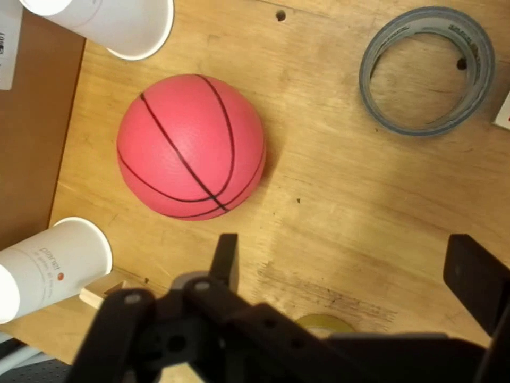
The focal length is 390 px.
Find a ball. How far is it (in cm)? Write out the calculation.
Position in the image: (191, 147)
Endpoints: (116, 147), (265, 147)
Size in pixels = 265 − 116 = 149 px
True size ≈ 11.1 cm
Distance from the camera = focal length × true size / size in pixels = 390 × 11.1 / 149 = 29.1 cm
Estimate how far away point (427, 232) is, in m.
0.34
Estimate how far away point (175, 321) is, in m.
0.11
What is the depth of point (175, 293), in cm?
11.9
